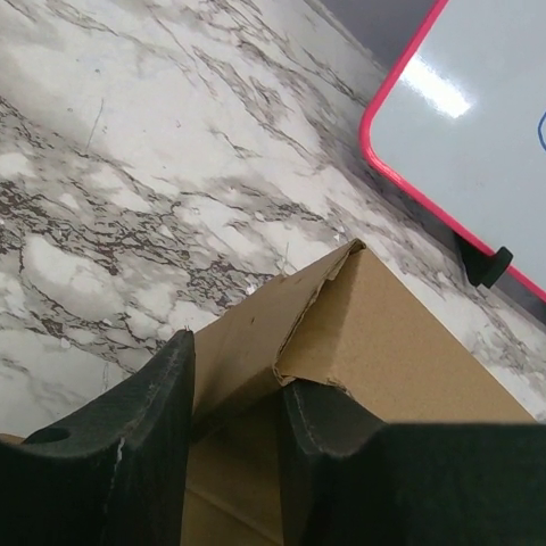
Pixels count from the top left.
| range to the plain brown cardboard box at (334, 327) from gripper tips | 4.0cm |
